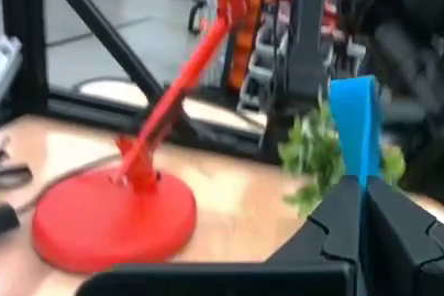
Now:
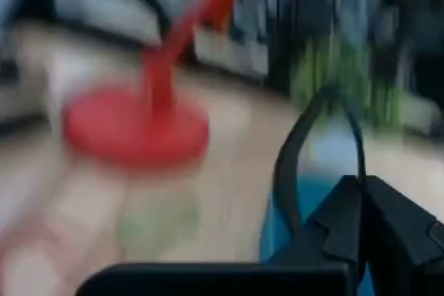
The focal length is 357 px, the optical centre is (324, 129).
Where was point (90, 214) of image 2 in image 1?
out of view
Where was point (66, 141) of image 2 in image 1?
[33, 248]
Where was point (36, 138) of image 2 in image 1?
[3, 247]
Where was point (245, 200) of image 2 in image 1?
hidden
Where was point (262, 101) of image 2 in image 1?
[260, 167]
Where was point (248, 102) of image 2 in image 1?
[245, 170]
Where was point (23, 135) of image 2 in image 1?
out of view
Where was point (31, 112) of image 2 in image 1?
out of view
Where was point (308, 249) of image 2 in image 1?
on the gripper
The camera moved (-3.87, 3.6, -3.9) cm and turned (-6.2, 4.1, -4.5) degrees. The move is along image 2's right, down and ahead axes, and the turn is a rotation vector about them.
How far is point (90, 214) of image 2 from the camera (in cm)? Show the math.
In image 1: out of view, so can't triangulate
Estimated depth ≈ 29.6 cm
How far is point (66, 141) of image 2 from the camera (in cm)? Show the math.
In image 1: (33, 248)
Lens distortion: small
Corrected for the turn = (33, 248) rotated by (6.2, -4.1, 4.5) degrees = (-11, 188)
Shift in x = -11 - 66 = -77 px
Pixels from centre = -11 - 324 = -335 px
Depth = (focal length × move right - pixels from centre × move ahead) / shift = (357 × (-3.87) - (-335) × (-3.9)) / (-77) = (-1381.59 - 1306.5) / (-77) = -2688.09 / (-77) = 34.9 cm
